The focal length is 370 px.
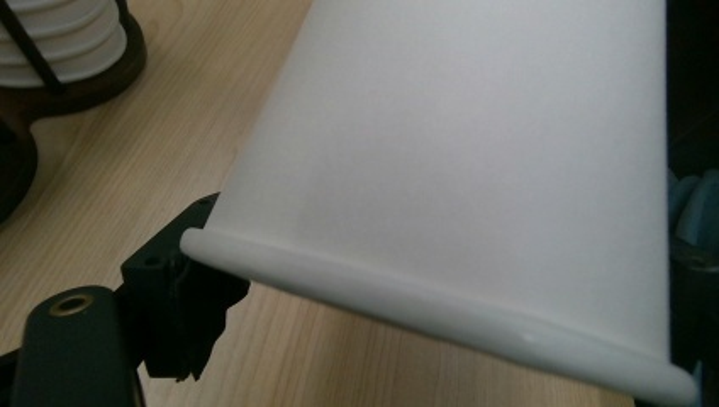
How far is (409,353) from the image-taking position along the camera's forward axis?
0.609ft

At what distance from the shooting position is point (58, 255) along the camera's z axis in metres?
0.17

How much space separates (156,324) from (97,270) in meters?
0.13

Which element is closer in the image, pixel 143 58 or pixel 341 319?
pixel 341 319

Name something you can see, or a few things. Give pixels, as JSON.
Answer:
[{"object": "cup", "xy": [475, 153]}]

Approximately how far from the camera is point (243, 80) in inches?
10.02

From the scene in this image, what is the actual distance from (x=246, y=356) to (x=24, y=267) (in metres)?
0.11

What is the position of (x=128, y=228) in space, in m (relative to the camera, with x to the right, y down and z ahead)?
(-0.117, 0.012, 0.184)

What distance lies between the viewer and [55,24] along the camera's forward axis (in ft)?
0.59

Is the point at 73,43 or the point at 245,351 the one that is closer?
the point at 245,351

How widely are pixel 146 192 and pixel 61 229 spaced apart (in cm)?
4.0

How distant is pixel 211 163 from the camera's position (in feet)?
0.71

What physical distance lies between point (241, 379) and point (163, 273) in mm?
118

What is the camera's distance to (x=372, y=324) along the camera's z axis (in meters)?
0.19

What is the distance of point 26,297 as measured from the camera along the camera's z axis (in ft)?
0.52

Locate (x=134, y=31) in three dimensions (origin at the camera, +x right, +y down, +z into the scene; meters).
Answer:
(-0.147, -0.113, 0.238)

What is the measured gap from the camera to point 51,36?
183mm

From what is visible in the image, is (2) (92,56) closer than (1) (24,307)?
No
